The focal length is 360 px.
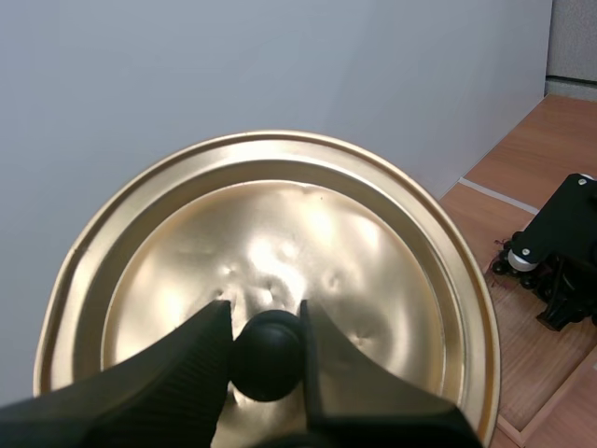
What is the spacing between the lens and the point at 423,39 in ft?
1.504

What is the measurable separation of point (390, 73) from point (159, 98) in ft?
0.929

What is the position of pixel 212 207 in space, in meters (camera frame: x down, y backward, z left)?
(-0.007, -0.159, 0.041)

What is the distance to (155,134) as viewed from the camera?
0.323 m

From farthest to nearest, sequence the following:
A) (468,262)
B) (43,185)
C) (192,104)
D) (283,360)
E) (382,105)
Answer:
1. (382,105)
2. (192,104)
3. (43,185)
4. (468,262)
5. (283,360)

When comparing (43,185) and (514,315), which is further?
(514,315)

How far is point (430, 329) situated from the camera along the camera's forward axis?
0.146 m

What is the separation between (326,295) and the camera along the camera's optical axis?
151 mm

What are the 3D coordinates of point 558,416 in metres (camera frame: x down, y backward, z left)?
(0.216, -0.401, -0.282)

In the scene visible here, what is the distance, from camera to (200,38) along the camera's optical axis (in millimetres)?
307

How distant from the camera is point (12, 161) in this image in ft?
0.889

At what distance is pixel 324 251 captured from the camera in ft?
0.508

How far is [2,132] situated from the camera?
0.259 meters

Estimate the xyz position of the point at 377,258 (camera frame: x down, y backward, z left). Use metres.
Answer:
(0.015, -0.153, -0.030)

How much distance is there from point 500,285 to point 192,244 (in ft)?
1.600

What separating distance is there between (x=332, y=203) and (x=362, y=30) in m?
0.322

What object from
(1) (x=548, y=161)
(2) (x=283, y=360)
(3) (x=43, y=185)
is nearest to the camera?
(2) (x=283, y=360)

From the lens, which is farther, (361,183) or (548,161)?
(548,161)

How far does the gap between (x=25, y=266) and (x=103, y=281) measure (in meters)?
0.227

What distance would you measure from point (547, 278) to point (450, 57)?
32.1 centimetres

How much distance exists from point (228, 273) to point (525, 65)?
0.693 metres

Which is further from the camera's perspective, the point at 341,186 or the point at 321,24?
the point at 321,24

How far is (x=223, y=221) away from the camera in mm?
158
